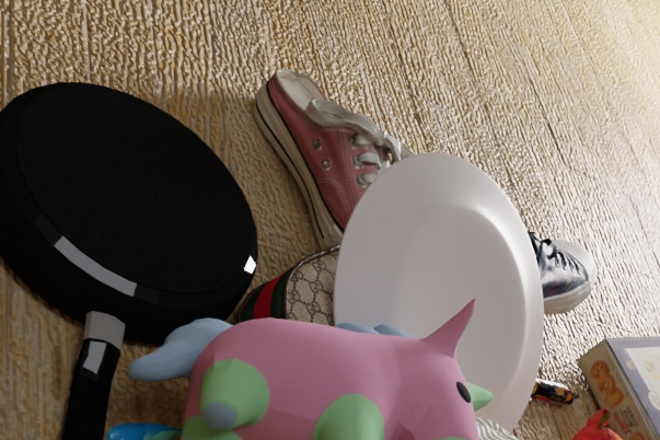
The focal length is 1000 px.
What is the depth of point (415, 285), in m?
0.757
